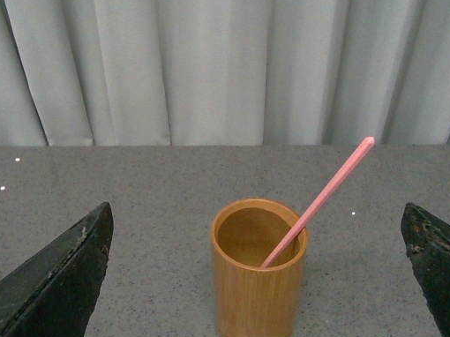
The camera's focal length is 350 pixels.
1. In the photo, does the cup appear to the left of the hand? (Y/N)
N
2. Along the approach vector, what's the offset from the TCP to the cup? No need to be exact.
10 centimeters.
